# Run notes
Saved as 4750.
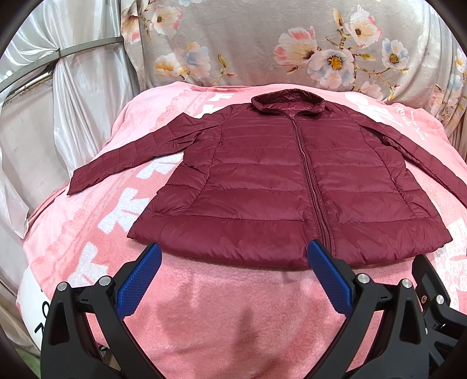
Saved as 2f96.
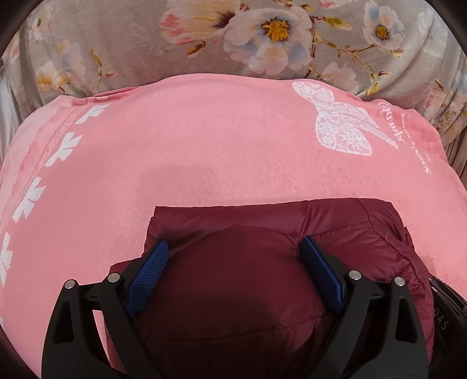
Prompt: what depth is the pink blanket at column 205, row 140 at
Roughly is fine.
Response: It's 25 cm away.

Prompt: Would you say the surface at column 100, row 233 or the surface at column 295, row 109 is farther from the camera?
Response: Looks like the surface at column 295, row 109.

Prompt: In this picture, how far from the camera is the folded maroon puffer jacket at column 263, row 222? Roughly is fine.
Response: Estimated at 13 cm.

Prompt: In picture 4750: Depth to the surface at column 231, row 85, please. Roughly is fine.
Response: It's about 72 cm away.

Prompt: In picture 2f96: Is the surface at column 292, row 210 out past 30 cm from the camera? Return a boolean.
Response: false

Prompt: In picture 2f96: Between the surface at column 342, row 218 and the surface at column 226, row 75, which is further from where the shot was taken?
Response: The more distant is the surface at column 226, row 75.

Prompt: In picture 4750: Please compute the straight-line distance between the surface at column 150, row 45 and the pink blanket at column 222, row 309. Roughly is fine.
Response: Somewhere around 94 cm.

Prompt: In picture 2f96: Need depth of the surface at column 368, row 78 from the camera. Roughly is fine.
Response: I'd say 33 cm.

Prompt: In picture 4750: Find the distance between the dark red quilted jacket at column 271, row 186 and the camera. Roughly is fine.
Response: Estimated at 27 cm.

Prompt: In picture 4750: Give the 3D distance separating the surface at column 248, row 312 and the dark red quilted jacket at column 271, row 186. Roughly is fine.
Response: Looks like 18 cm.

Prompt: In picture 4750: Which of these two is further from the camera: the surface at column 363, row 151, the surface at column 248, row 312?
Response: The surface at column 363, row 151 is further.

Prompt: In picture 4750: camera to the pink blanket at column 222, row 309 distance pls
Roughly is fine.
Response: Maybe 17 cm.

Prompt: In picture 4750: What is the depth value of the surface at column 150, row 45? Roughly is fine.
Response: Roughly 55 cm from the viewpoint.

